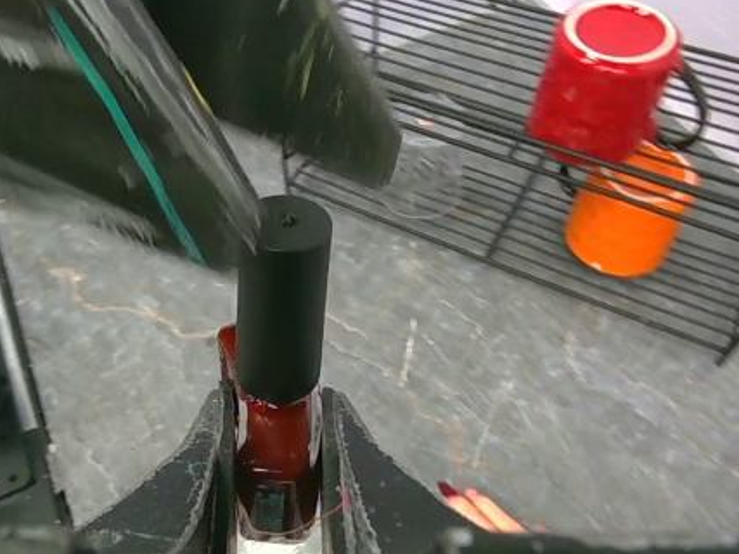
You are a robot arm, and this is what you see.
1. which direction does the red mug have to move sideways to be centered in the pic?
left
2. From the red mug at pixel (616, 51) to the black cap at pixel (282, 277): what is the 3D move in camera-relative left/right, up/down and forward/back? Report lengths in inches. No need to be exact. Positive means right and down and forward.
(-9, 7, -13)
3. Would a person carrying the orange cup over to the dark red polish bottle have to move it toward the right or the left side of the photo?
left
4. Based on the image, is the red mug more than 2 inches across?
Yes
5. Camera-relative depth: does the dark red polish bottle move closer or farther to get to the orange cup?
farther
